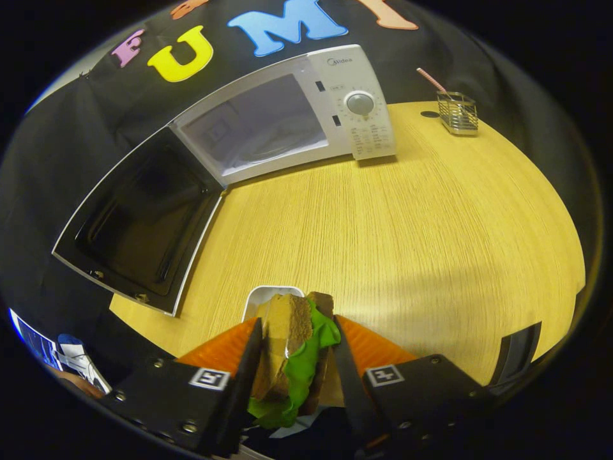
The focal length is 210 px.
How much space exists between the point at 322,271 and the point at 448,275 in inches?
6.00

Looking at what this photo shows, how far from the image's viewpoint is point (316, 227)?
0.300 meters

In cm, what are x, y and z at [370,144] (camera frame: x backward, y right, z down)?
(-30.0, 10.4, -15.7)

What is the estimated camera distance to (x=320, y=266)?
0.844 ft

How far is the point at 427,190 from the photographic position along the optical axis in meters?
0.268

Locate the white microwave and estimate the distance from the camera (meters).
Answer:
[341, 95], 0.230 meters

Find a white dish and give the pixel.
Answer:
[267, 292]

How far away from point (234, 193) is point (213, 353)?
0.430m

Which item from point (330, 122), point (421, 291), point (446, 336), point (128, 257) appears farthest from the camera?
point (330, 122)

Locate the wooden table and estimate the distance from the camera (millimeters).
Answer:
(392, 242), 242 millimeters

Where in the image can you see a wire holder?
(458, 113)

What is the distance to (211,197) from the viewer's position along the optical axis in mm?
425

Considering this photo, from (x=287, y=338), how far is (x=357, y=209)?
233mm

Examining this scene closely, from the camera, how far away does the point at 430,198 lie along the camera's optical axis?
25.8cm

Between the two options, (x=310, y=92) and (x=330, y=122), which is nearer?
(x=310, y=92)

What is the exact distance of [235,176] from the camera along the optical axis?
443mm

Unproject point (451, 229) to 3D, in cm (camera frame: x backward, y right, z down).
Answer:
(-21.8, 18.3, -0.4)

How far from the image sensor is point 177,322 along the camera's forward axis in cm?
28.0

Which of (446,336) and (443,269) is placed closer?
(446,336)

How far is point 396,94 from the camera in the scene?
0.487 meters

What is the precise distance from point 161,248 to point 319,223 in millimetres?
269
